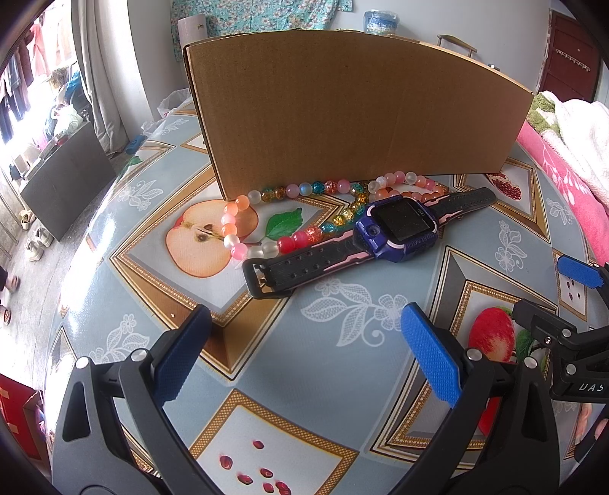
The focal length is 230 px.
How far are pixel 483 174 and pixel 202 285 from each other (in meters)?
0.250

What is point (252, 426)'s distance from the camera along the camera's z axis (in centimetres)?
7.7

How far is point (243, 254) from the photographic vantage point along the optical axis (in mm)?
122

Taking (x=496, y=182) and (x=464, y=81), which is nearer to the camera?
(x=464, y=81)

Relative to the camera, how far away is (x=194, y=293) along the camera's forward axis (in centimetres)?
11.7

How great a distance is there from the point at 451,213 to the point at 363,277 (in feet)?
0.249

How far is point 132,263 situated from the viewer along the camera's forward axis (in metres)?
0.129

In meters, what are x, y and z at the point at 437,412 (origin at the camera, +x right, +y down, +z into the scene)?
(0.062, 0.078, 0.074)

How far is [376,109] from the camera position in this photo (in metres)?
0.113

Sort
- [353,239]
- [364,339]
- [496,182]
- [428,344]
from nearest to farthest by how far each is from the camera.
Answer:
1. [428,344]
2. [364,339]
3. [353,239]
4. [496,182]

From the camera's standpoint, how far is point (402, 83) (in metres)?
0.099

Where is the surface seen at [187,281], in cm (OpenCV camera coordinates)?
(-6.8, 2.1, 12.1)

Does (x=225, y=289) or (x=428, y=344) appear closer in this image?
(x=428, y=344)

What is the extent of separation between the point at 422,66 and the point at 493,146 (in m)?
0.116

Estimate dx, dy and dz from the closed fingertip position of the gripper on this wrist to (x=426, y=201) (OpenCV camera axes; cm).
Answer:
(7.9, -6.2, 0.5)

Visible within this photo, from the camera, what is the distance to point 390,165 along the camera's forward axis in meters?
0.150

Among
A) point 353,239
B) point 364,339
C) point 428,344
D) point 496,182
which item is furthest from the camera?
point 496,182

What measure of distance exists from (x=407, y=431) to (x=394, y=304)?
0.065m

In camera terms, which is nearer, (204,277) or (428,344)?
(428,344)

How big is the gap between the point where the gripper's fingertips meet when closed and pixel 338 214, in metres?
0.056

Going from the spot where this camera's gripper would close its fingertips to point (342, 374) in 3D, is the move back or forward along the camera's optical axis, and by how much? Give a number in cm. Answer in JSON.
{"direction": "back", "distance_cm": 3.9}

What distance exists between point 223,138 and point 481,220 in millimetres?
184

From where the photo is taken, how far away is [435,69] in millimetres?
90

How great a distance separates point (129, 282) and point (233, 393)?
3.92 inches

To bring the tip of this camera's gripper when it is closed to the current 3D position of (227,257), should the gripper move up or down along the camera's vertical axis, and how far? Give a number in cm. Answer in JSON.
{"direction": "up", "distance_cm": 2.7}

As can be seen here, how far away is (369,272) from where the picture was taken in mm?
119

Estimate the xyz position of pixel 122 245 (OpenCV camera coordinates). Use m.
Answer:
(-0.139, 0.001, 0.138)
